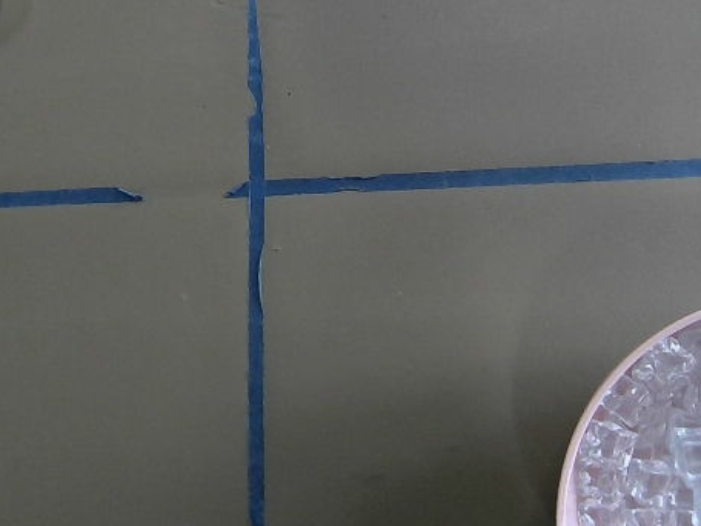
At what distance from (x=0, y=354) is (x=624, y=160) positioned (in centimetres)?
40.1

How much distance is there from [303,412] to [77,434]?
144mm

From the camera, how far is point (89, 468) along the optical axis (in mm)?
450

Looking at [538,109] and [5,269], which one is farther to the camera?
[5,269]

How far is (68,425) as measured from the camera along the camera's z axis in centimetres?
45.3

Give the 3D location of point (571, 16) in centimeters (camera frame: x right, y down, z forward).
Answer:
(12.9, -14.4, 40.3)

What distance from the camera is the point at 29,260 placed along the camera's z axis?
46.1 cm

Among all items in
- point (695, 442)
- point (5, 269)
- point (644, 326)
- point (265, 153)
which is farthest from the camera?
point (5, 269)

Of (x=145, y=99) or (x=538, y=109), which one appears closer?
(x=538, y=109)

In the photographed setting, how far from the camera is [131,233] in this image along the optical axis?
1.473 feet

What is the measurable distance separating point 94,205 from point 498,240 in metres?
0.253

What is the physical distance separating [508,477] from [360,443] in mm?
85

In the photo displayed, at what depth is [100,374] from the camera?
45.0cm

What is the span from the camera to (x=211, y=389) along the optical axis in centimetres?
43.7

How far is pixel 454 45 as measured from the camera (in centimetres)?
41.5

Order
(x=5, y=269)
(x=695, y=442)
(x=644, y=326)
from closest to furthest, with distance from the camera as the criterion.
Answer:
1. (x=695, y=442)
2. (x=644, y=326)
3. (x=5, y=269)

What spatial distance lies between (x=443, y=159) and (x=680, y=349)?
165 mm

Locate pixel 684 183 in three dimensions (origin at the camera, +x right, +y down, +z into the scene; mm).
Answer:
(187, -44, 391)

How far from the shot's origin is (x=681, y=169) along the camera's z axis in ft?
1.284

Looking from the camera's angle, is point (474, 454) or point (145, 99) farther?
point (145, 99)

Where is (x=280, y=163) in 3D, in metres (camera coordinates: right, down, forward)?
(-0.043, -0.061, 0.433)

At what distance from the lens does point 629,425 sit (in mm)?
344

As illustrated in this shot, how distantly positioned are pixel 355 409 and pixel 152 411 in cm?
12.6
